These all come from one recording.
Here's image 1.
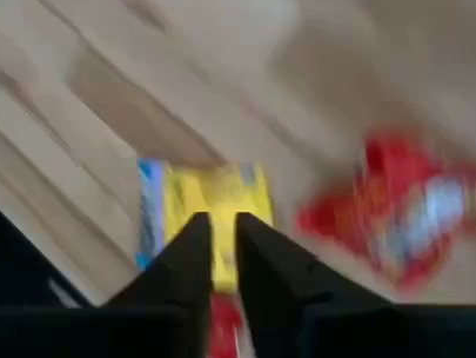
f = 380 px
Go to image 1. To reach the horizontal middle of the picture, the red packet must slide left.
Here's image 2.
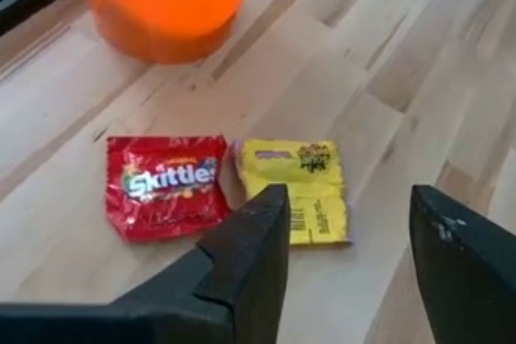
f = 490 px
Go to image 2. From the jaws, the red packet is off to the left as seen in the photo.
